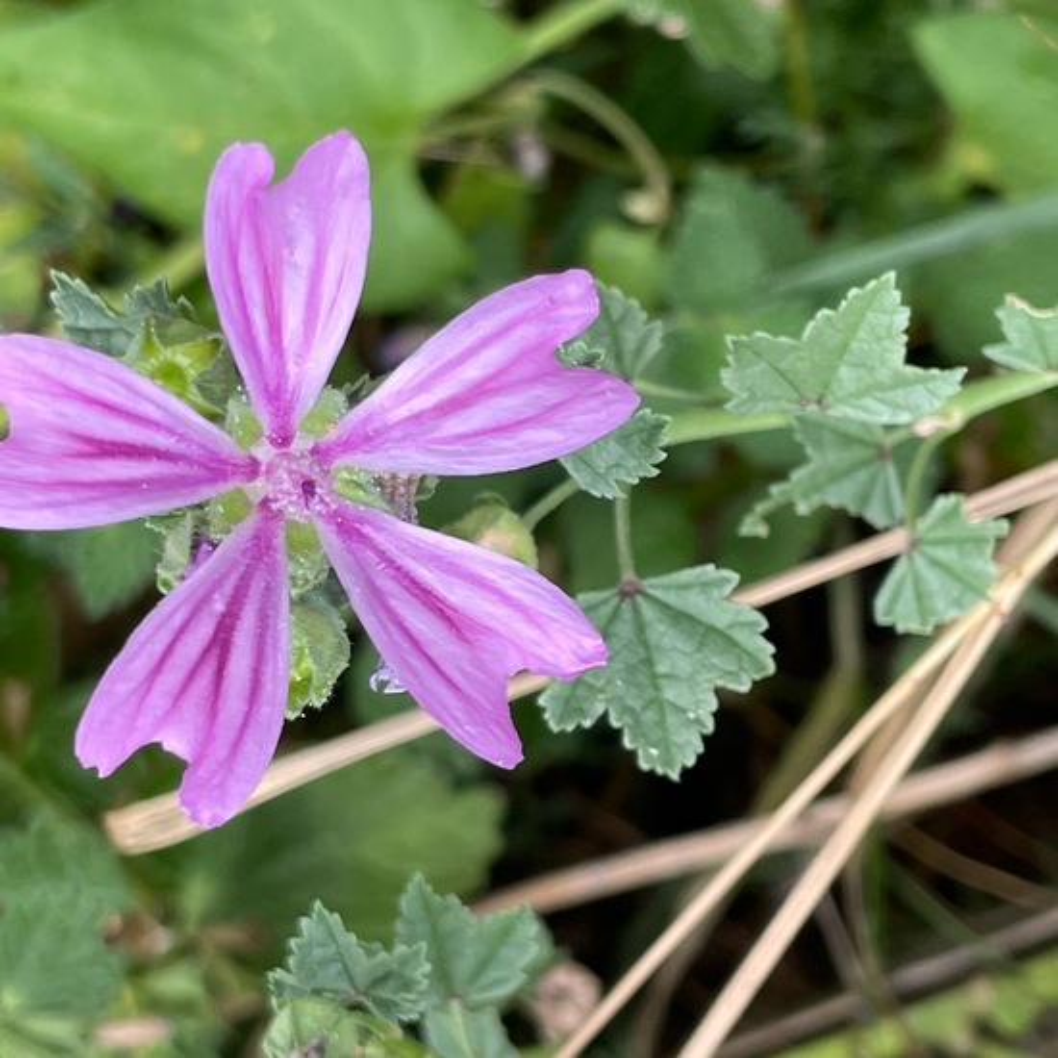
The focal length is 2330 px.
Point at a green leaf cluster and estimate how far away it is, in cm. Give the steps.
Pixel: (866, 439)
Edges: (824, 312), (955, 616)
Apparent size = √((955 − 824)² + (616 − 312)²) = 331 px
True size ≈ 2.8 cm
Depth = focal length × true size / apparent size = 2330 × 2.8 / 331 = 19.7 cm
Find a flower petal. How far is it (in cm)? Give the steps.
Pixel: (204, 674)
Edges: (181, 805), (274, 516)
Apparent size = √((274 − 181)² + (805 − 516)²) = 304 px
True size ≈ 2.3 cm
Depth = focal length × true size / apparent size = 2330 × 2.3 / 304 = 17.6 cm
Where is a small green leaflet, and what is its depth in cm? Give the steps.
Pixel: (839, 366)
Edges: (724, 372), (960, 368)
Apparent size = √((960 − 724)² + (372 − 368)²) = 236 px
True size ≈ 2.0 cm
Depth = focal length × true size / apparent size = 2330 × 2.0 / 236 = 19.7 cm
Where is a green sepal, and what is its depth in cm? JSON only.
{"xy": [314, 653], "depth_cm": 18.1}
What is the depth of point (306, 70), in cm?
27.0
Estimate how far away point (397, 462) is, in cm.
18.2
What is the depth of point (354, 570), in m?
0.184
